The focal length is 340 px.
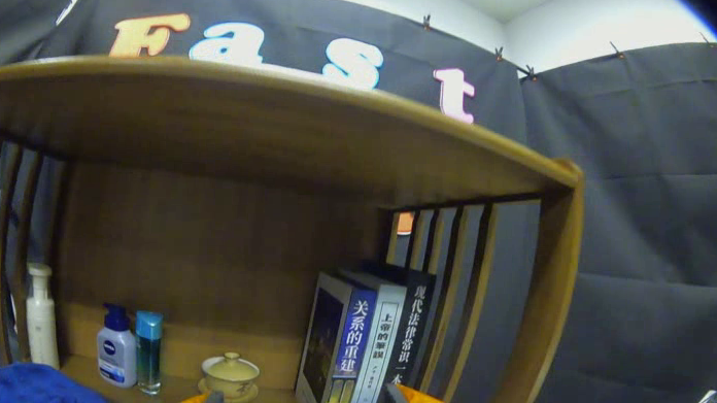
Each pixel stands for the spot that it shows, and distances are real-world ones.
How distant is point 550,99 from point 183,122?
59.87 inches

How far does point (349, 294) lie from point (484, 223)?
0.557 feet

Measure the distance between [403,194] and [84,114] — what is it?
362 millimetres

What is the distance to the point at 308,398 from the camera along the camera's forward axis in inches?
15.28

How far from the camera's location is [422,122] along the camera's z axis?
204mm

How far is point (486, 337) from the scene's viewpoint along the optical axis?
39.94 inches

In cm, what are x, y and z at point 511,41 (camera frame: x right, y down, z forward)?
(84.9, -102.5, 148.6)

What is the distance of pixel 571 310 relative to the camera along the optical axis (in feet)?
3.083

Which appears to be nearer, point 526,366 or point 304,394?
point 526,366

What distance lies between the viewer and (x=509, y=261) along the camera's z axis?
3.574 feet

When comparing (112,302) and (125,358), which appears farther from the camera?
(112,302)

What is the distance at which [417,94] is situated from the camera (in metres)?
1.090

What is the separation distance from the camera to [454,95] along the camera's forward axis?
1153mm

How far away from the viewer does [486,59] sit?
4.233 ft

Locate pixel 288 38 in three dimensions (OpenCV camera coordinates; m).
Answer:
(-0.197, -0.626, 0.974)

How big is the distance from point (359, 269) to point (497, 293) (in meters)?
0.775

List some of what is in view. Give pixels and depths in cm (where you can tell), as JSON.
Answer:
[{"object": "wooden shelf", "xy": [245, 119], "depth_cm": 23.2}, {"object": "saucer", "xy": [231, 398]}, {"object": "white pump bottle", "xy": [42, 316], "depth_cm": 28.2}]

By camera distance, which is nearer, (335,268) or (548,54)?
(335,268)
